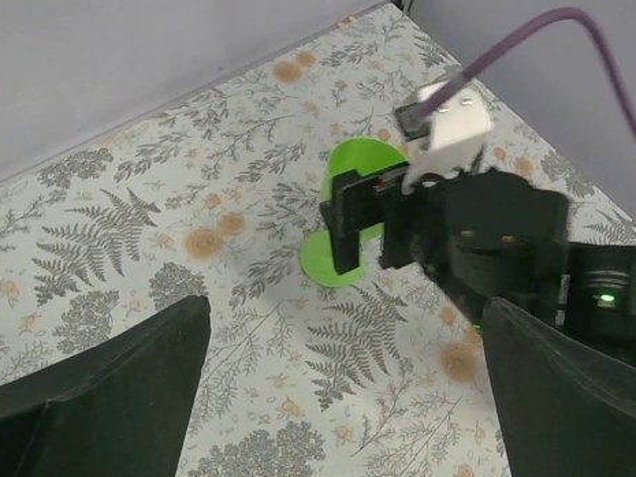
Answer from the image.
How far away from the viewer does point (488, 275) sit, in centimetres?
29.9 cm
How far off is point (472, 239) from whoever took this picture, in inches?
11.2 in
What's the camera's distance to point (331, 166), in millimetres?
496 mm
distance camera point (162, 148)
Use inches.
25.8 in
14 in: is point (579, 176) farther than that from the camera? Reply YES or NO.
YES
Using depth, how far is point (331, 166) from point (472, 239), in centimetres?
23.2 cm
